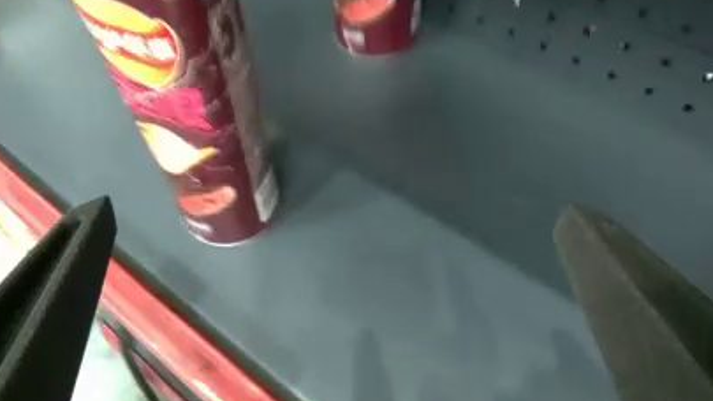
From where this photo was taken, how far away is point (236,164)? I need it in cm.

32.8 cm

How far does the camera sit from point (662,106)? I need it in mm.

417 mm

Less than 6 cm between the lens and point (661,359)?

no

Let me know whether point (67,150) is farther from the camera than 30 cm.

yes

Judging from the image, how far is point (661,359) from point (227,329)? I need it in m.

0.289 m

